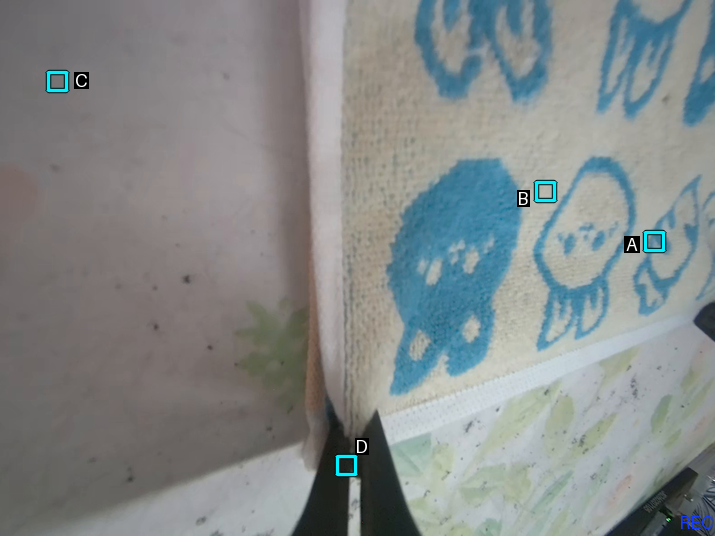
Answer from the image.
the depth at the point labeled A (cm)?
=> 13.6 centimetres.
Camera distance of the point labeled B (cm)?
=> The point labeled B sits about 9.4 centimetres away.
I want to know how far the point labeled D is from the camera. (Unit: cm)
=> About 7.3 centimetres from the camera.
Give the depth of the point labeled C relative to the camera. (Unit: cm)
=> Close to 4.7 centimetres.
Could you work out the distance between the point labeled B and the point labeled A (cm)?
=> Close to 8.7 centimetres.
